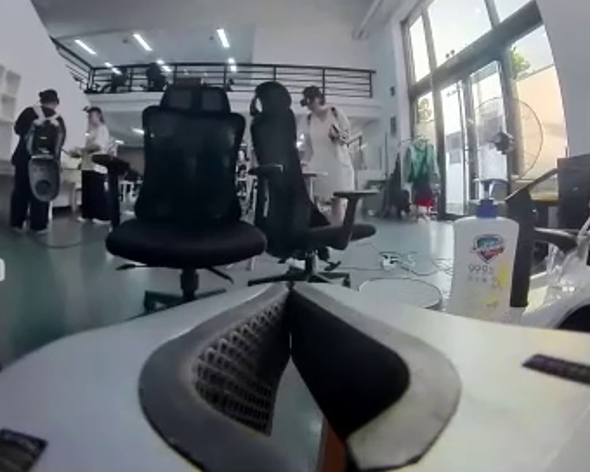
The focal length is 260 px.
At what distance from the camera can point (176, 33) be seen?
5.38 meters

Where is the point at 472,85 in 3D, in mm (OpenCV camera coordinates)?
(2873, -2160, 3240)

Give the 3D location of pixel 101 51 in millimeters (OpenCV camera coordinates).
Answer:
(-5928, -5139, 5404)

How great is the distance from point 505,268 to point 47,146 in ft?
10.16

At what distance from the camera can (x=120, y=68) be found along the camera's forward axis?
5.47m

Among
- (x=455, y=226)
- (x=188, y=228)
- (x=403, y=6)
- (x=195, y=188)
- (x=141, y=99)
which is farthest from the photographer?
(x=141, y=99)

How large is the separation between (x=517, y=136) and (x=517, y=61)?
1.00m

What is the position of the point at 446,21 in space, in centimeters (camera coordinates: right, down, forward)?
(288.4, -364.6, 334.0)

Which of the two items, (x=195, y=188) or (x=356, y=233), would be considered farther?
(x=356, y=233)

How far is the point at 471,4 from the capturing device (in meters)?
2.67

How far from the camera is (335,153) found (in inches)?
96.91

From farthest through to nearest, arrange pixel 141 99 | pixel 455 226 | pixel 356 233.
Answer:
pixel 141 99
pixel 356 233
pixel 455 226

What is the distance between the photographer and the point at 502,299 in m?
0.34

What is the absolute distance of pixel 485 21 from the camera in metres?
2.57

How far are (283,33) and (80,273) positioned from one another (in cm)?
679.7

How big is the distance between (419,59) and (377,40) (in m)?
1.70

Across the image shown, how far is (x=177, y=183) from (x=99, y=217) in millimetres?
2909

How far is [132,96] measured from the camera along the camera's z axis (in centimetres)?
526.0

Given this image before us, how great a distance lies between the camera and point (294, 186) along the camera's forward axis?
3.918ft

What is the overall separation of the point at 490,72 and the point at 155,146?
4.34 metres

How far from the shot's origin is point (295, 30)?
539.8cm

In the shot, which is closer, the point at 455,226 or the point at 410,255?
the point at 455,226

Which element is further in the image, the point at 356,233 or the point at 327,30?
the point at 327,30
